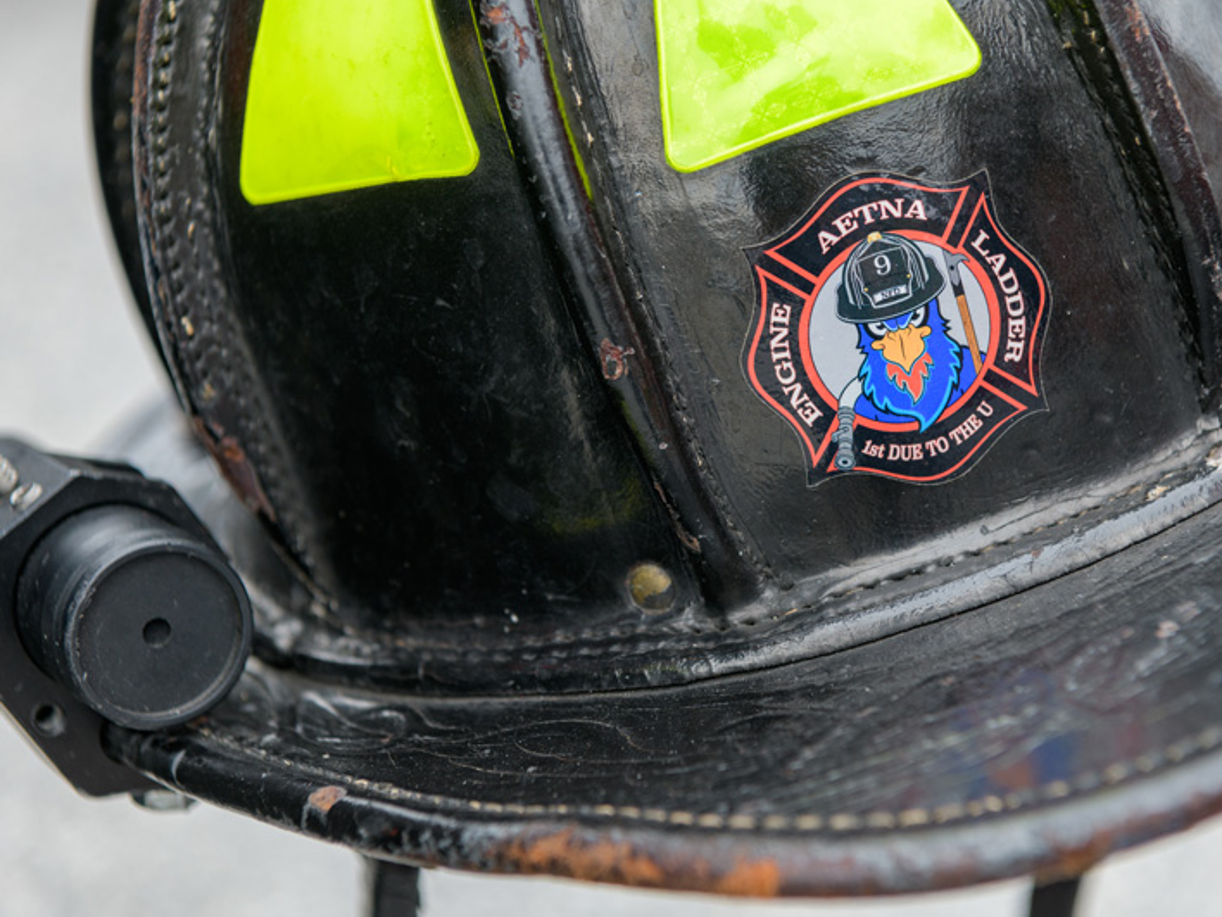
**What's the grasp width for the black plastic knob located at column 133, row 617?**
Roughly 1.4 inches.

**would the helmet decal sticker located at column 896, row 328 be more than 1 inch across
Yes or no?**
Yes.

